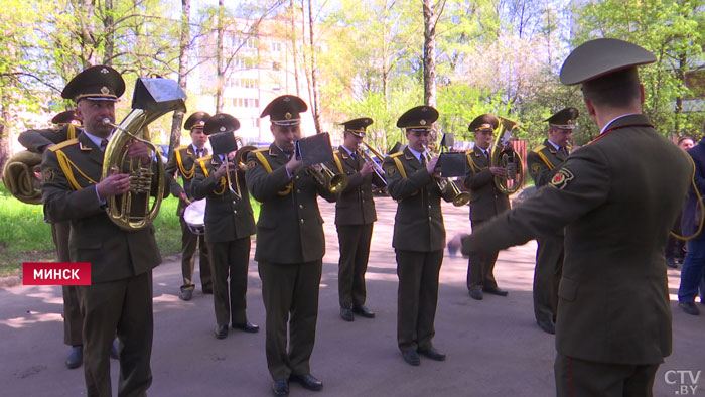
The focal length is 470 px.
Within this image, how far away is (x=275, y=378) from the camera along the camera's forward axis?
3.98m

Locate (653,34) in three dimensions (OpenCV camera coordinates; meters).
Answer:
(9.18, -5.00, 14.44)

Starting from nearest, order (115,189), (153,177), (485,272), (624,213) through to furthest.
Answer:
1. (624,213)
2. (115,189)
3. (153,177)
4. (485,272)

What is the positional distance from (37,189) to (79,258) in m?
1.46

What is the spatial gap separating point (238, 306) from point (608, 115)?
443 centimetres

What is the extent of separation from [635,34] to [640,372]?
639 inches

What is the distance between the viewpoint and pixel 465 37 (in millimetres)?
36719

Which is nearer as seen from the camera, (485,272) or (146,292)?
(146,292)

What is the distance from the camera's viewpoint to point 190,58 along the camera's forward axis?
1703 cm

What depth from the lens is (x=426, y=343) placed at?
15.3ft

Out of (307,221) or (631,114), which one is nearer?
(631,114)

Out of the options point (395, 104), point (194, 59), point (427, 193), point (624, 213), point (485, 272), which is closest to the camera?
point (624, 213)

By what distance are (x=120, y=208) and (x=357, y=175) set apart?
129 inches

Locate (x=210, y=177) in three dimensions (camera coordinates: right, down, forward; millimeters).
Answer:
(-1575, -230, 5266)

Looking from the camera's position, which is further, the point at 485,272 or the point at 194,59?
the point at 194,59

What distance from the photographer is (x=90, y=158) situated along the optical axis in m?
3.31

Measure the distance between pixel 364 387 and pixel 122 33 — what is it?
17.2 metres

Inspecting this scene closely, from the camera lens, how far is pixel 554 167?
17.8 ft

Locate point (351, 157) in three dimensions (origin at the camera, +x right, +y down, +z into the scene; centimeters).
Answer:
(-1, -55, 643)

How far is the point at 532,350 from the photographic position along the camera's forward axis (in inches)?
191

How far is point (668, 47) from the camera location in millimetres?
15438

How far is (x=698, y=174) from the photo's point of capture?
19.5 ft

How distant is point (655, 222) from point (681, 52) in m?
17.1
